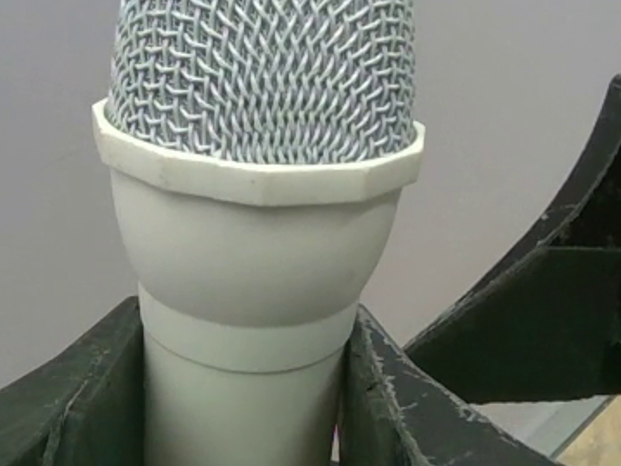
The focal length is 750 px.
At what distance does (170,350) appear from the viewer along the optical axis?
0.11 meters

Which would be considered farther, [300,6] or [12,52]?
[12,52]

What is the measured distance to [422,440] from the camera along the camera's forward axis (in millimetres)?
83

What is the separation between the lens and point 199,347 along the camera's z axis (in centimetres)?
10.4

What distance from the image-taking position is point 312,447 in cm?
12.0

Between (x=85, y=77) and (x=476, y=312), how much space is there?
150mm

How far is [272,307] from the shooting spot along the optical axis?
0.323ft

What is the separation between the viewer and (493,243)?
47.3 cm

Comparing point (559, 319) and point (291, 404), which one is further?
point (559, 319)

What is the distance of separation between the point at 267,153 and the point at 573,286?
0.16m

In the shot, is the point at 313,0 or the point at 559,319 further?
the point at 559,319

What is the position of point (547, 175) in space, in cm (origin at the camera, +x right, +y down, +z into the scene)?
(15.6, -3.8, 49.5)

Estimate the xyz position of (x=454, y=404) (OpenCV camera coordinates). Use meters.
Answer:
(0.018, 0.022, 0.097)

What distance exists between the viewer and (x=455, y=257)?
44.4 centimetres

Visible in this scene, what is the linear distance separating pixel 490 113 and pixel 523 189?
7.7cm

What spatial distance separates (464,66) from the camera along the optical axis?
0.39 m

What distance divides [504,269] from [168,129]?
15.3cm

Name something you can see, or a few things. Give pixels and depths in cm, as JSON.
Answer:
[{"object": "white microphone", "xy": [260, 71], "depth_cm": 8.6}]
